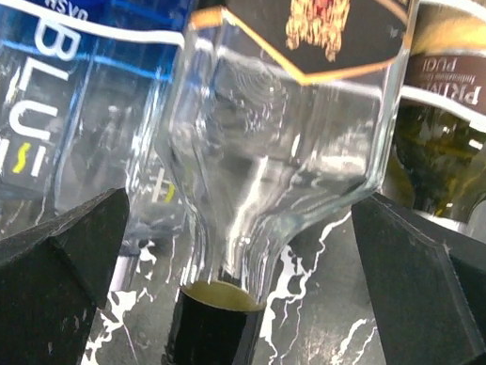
Suppose a sheet of paper hides the photo's left half. Would most of the blue bottle located at (x=23, y=72) be hidden?
[A] no
[B] yes
Answer: B
Splitting the image with a vertical line between the blue bottle located at (x=23, y=72) and the wine bottle located at (x=283, y=97), is the blue bottle located at (x=23, y=72) in the right or left part?
[A] right
[B] left
Answer: B
